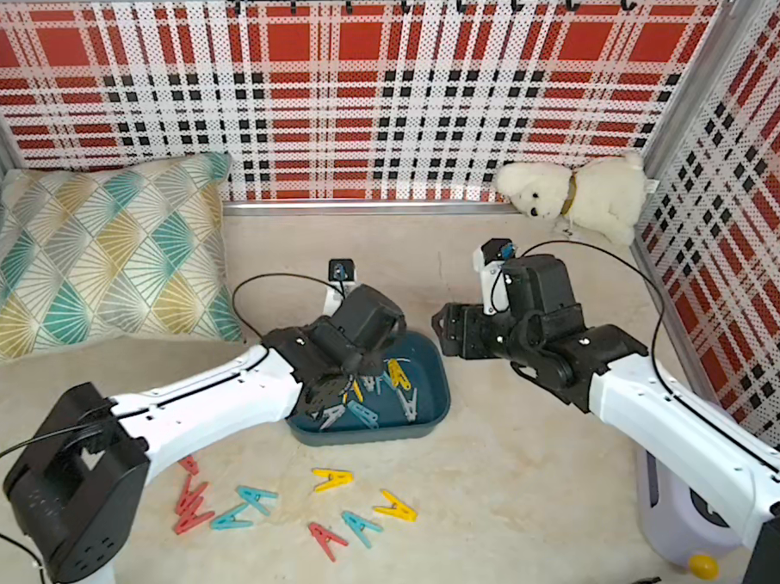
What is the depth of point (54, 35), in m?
0.997
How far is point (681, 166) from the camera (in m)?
1.125
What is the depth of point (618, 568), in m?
0.843
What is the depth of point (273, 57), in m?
1.040
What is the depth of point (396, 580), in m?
0.826
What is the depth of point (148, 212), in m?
1.008
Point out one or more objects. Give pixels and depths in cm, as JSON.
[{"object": "grey clothespin", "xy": [411, 406], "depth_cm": 95.4}, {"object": "teal clothespin", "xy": [362, 525], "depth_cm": 85.1}, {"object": "patterned teal yellow pillow", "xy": [126, 253], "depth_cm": 94.7}, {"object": "red clothespin", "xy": [325, 538], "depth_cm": 84.4}, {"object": "yellow clothespin", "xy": [395, 506], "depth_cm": 86.9}, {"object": "white plush dog toy", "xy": [608, 196], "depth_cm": 115.8}]
